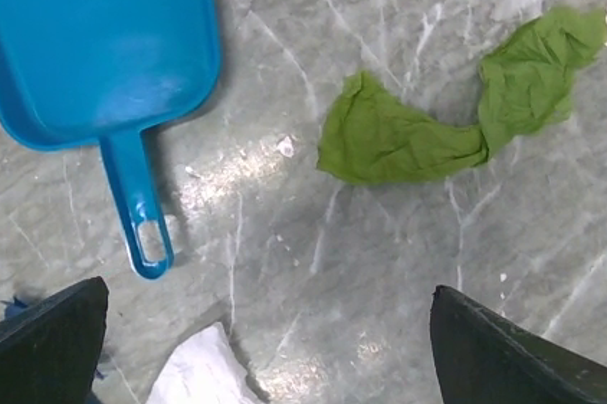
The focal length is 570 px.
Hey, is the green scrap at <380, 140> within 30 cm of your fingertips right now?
yes
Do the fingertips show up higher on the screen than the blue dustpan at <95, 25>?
no
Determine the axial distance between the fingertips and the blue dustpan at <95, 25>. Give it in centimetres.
roughly 18.4 cm
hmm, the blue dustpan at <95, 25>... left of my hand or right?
left
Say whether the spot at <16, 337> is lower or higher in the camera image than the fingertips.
lower
